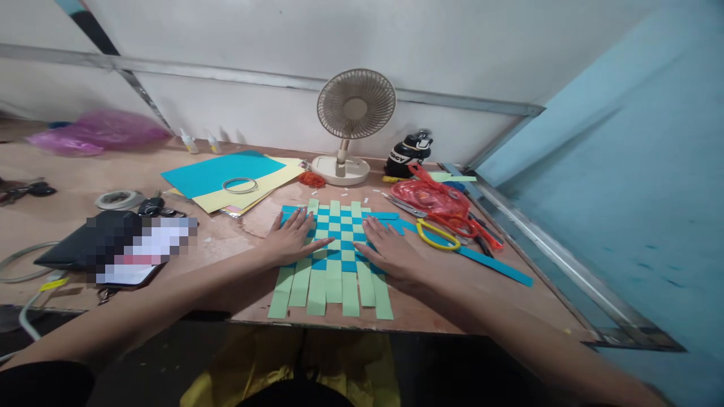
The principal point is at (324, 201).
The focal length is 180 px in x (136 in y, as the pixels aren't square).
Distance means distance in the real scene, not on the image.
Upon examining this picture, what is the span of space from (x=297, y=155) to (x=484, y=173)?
0.929 meters

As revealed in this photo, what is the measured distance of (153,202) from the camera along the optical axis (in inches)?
16.19

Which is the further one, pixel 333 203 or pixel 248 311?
pixel 333 203

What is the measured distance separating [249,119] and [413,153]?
55.0 cm

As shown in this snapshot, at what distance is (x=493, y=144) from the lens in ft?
1.978

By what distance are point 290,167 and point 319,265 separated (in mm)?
385

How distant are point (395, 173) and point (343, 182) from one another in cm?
18.7

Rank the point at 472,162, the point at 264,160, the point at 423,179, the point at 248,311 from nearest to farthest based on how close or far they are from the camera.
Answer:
the point at 248,311, the point at 423,179, the point at 264,160, the point at 472,162

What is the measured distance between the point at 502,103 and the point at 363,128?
380mm

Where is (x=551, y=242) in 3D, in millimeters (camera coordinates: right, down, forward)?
(583, 139, 456)

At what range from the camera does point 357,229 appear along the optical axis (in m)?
0.406

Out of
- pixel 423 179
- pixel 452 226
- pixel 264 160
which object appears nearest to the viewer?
pixel 452 226

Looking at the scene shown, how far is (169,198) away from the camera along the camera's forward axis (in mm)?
439

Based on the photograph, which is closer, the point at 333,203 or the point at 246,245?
the point at 246,245

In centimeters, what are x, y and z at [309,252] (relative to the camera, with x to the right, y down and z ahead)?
(-3.0, 12.1, 32.2)

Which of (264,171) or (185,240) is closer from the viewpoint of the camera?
(185,240)

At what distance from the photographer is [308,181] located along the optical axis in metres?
0.514

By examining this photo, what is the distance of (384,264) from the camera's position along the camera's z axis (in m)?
0.297

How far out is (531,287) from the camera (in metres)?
0.341

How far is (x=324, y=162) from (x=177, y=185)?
41.7cm

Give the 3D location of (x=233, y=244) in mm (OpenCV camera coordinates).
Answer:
(-187, 113, 355)

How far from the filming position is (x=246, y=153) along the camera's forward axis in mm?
656

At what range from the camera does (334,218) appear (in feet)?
1.410
